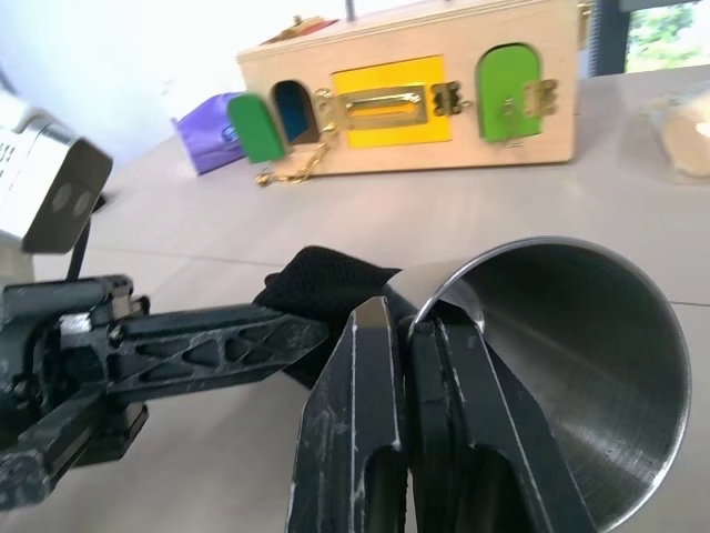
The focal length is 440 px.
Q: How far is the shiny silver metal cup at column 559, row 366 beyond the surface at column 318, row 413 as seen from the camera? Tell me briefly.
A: 53 millimetres behind.
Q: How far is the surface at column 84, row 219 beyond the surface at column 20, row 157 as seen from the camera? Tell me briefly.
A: 24 millimetres behind.
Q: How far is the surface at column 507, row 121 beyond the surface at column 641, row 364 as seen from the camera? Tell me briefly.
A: 235 millimetres behind.
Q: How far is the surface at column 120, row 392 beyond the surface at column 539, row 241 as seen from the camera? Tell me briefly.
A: 62 millimetres behind.
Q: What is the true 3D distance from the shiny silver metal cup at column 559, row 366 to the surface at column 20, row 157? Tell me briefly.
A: Straight line: 164 millimetres.
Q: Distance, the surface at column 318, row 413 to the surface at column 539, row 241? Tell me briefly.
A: Roughly 50 millimetres in a straight line.
